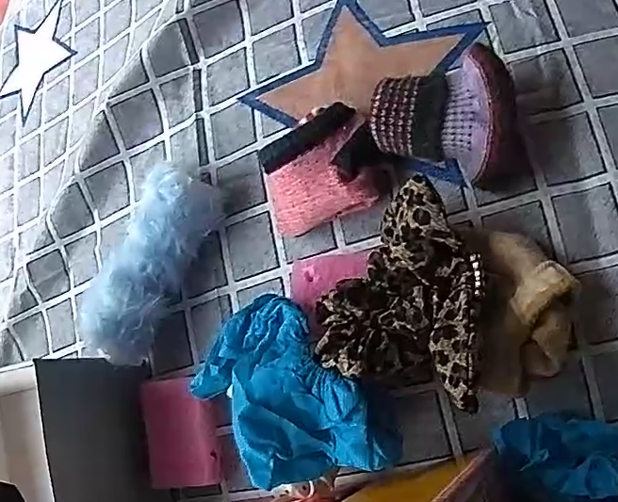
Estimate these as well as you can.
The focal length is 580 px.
(1) Which one is deeper in the image, the surface at column 153, row 175 or the surface at column 558, row 368?
Solution: the surface at column 153, row 175
(2) distance the surface at column 614, row 491 and the surface at column 573, row 119
In m, please. A rough figure will do.
Solution: approx. 0.19 m
(3) What depth does the camera see the surface at column 150, row 88 at, in m? A rough figure will do.
Solution: approx. 0.41 m
(4) What's the camera depth reading for the surface at column 502, row 68, in m? A rough figure will do.
Solution: approx. 0.26 m
(5) Depth estimate for the surface at column 524, row 107, please. In m, please. A rough figure will do.
Solution: approx. 0.29 m
(6) In this picture, how far from the camera is the surface at column 614, row 491, in m? A rough figure will do.
Solution: approx. 0.21 m
(7) Measure the surface at column 558, row 368 to the surface at column 502, row 68, straight line. In m, please. A rough figure will do.
Solution: approx. 0.14 m
(8) The surface at column 573, row 119 — depth, in m? A rough figure will do.
Solution: approx. 0.28 m
